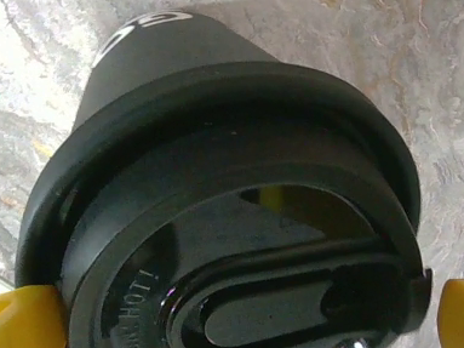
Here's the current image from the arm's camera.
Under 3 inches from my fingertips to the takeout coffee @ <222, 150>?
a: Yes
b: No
a
